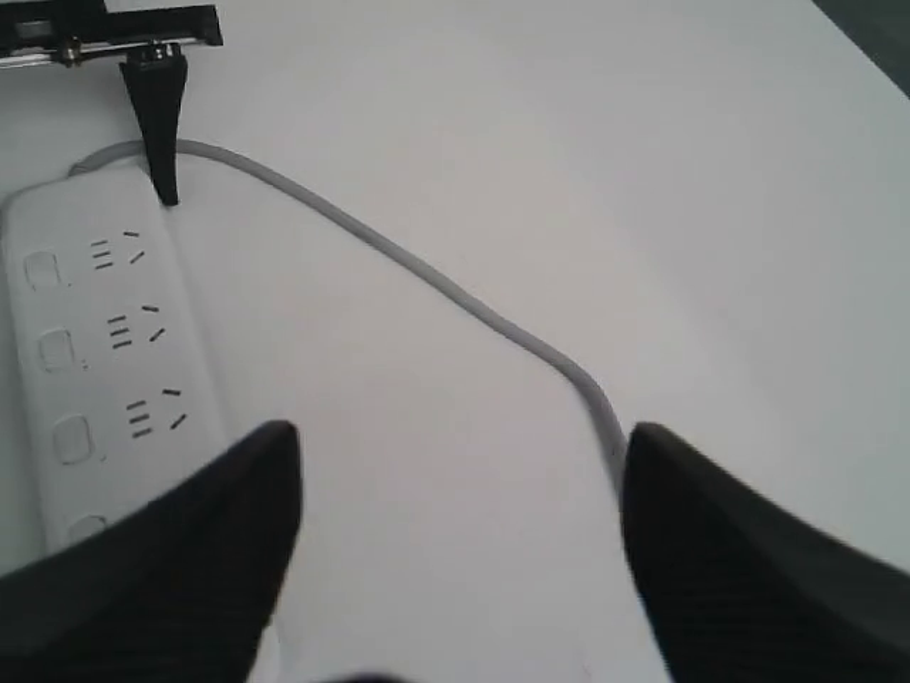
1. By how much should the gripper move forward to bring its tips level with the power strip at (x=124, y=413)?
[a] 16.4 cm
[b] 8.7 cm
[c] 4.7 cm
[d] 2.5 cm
a
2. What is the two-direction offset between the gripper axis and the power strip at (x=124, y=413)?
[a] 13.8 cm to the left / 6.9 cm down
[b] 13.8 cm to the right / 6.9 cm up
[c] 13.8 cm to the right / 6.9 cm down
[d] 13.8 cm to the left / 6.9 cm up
a
